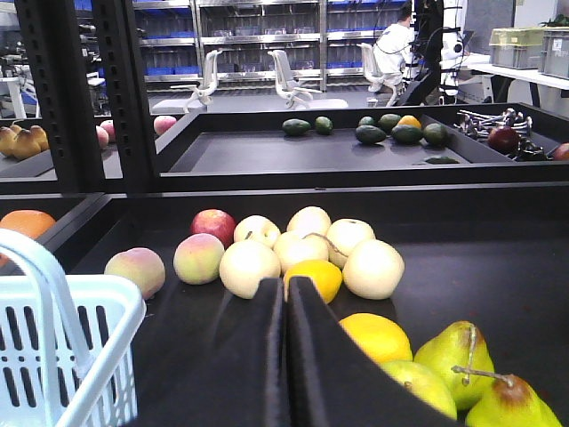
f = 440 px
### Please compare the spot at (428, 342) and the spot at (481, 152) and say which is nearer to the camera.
spot at (428, 342)

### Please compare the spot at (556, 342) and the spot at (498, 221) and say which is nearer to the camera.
spot at (556, 342)

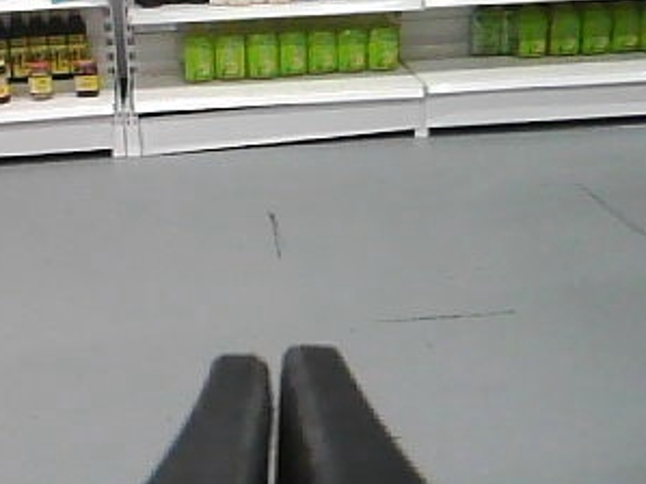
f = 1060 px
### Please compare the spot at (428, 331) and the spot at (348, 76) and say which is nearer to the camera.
spot at (428, 331)

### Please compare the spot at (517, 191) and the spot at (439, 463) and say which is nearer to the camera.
spot at (439, 463)

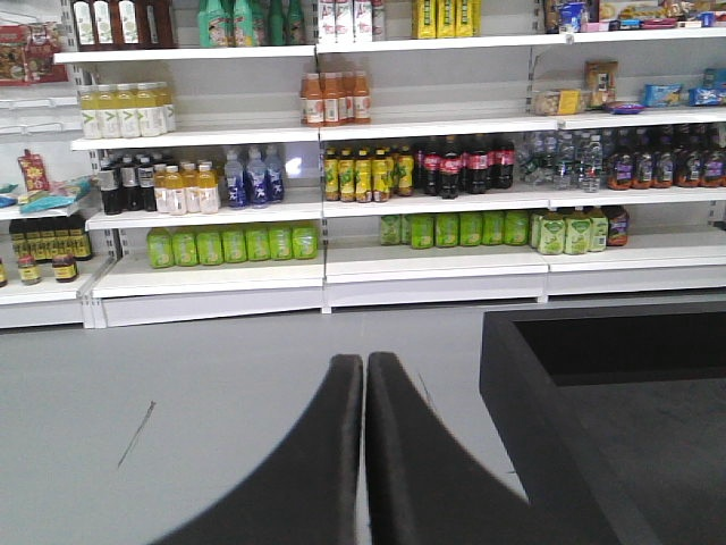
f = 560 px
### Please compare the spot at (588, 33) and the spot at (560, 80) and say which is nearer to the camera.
spot at (588, 33)

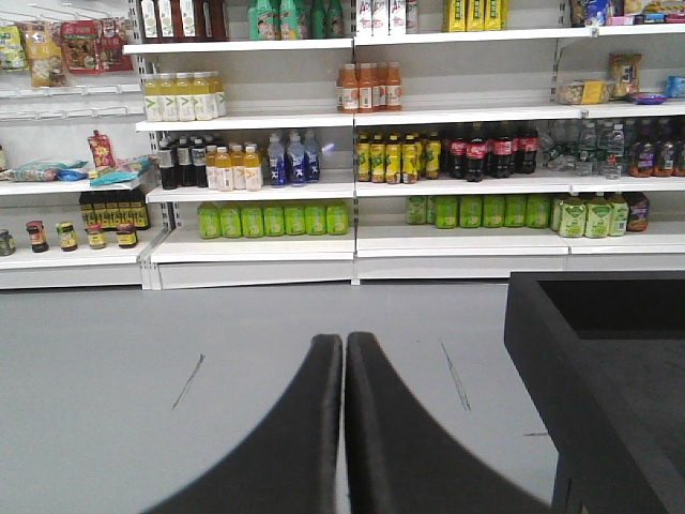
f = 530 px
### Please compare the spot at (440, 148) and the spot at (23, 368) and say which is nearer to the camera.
spot at (23, 368)

